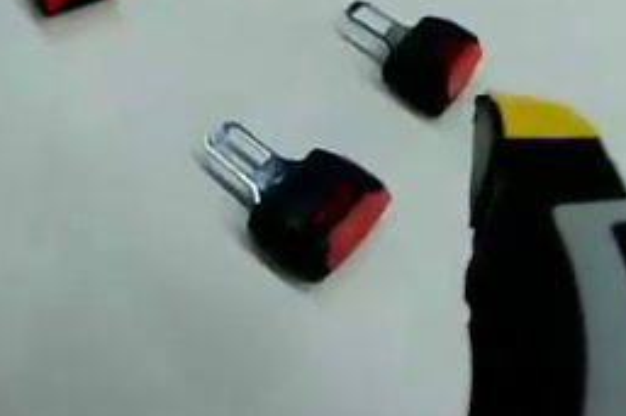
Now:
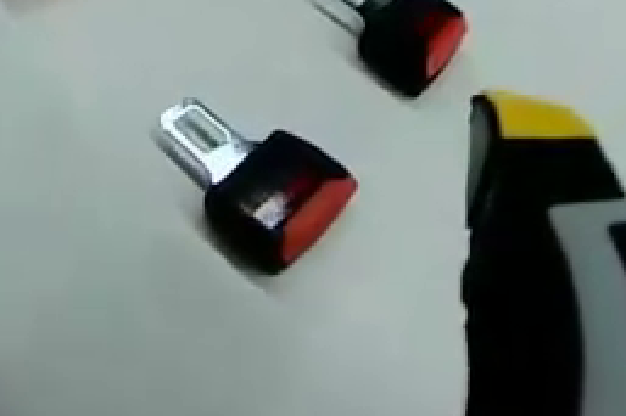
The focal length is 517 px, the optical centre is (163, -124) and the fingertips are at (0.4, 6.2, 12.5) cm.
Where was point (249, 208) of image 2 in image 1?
[292, 221]
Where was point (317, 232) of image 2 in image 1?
[356, 241]
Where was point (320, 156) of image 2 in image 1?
[357, 172]
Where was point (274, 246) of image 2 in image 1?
[318, 255]
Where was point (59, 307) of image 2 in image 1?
[108, 320]
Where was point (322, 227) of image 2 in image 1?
[360, 237]
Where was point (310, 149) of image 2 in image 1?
[348, 165]
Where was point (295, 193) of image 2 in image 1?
[335, 206]
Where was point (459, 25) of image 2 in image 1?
[474, 50]
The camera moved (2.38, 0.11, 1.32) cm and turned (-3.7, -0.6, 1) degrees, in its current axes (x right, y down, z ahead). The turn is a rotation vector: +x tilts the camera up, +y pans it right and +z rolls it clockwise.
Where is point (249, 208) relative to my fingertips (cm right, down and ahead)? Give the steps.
Same point in image 1: (292, 221)
Lens distortion: too large to triangulate
Depth ≈ 16.1 cm
Right of the camera ≈ 3.2 cm
Down from the camera ≈ 12.3 cm
Offset = (right, down, depth) - fingertips = (3.2, 12.3, 16.1) - (0.4, 6.2, 12.5) = (2.8, 6.1, 3.6) cm
Between the fingers? no
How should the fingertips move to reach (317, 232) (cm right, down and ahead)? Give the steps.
Same point in image 1: (356, 241)
Lens distortion: too large to triangulate
Depth ≈ 15.7 cm
Right of the camera ≈ 5.9 cm
Down from the camera ≈ 13.7 cm
Offset = (right, down, depth) - fingertips = (5.9, 13.7, 15.7) - (0.4, 6.2, 12.5) = (5.5, 7.5, 3.2) cm
Between the fingers? no
